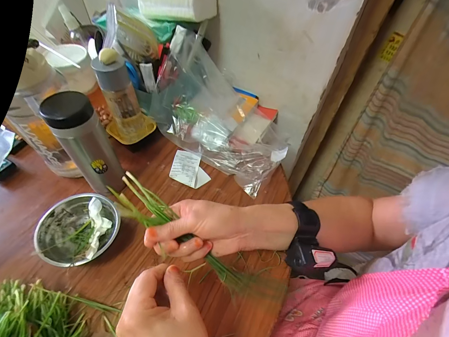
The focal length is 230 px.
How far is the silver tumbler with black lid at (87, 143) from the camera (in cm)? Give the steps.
Opposite edges: (55, 93), (121, 190)
True size ≈ 19.7 cm
Size in the image = √((121 − 55)² + (190 − 93)²) = 117 px
Distance = focal length × true size ÷ size in the image = 230 × 19.7 ÷ 117 = 38.7 cm
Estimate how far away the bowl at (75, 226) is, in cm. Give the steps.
Opposite edges: (34, 230), (119, 230)
True size ≈ 14.1 cm
Size in the image = 119 − 34 = 85 px
Distance = focal length × true size ÷ size in the image = 230 × 14.1 ÷ 85 = 38.2 cm
